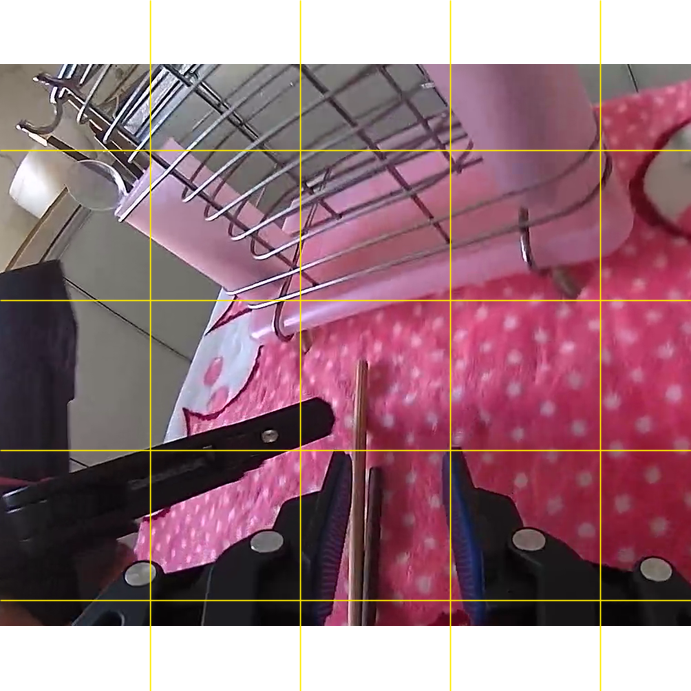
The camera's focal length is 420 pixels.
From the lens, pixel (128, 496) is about 0.11 meters away.
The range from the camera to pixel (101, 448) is 0.81 meters.
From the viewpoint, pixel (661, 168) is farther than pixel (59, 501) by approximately 0.08 meters.
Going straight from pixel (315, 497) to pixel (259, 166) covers 1.00 meters.
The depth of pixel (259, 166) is 0.96 meters.
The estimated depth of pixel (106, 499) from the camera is 0.11 meters.
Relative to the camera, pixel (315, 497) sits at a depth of 0.10 meters.
